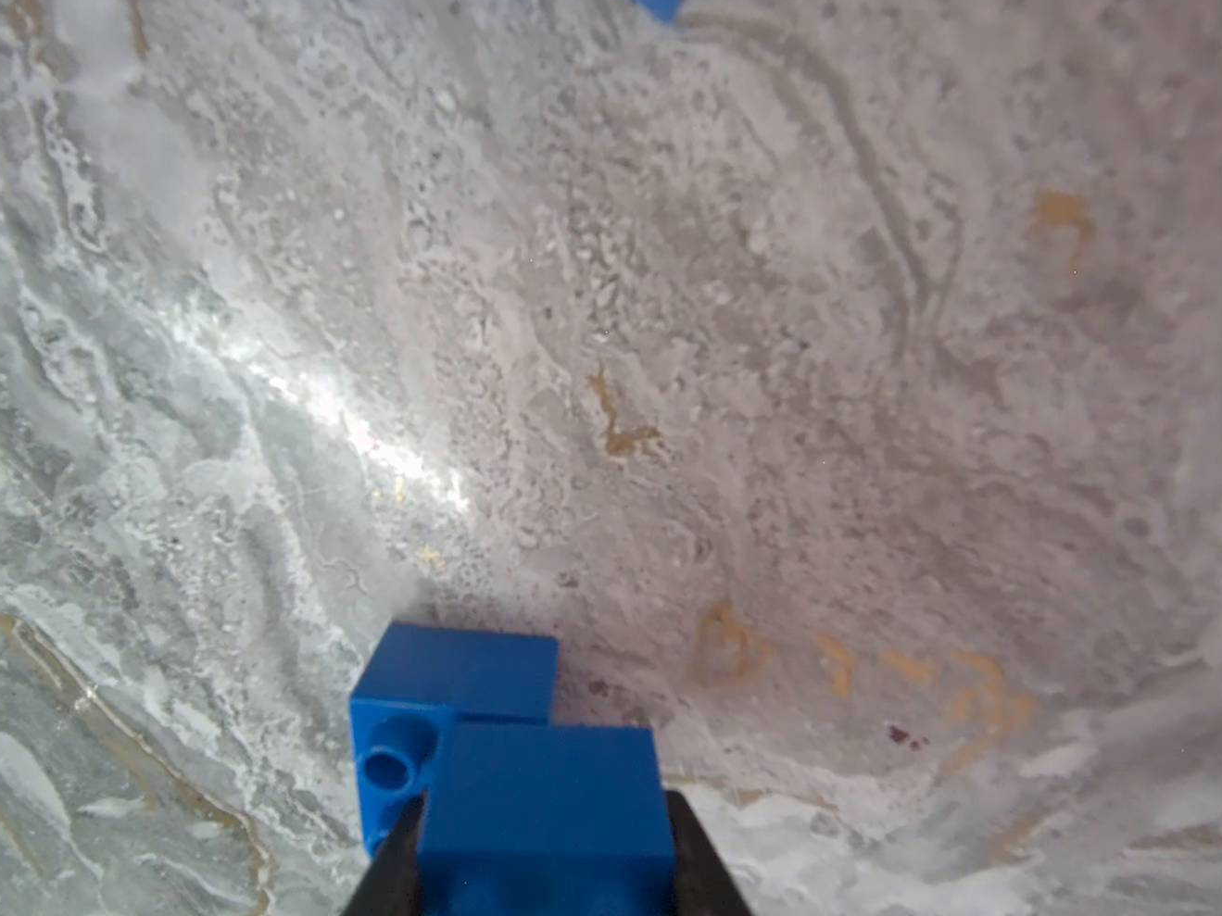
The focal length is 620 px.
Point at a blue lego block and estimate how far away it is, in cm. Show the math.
Location: (545, 843)
Edges: (421, 879), (671, 887)
Size in the image = √((671 - 421)² + (887 - 879)²) = 250 px
Real size ≈ 2.9 cm
Depth = focal length · real size / size in the image = 620 · 2.9 / 250 = 7.2 cm
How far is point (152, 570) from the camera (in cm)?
11.7
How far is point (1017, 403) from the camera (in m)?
0.090
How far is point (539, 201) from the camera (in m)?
0.088
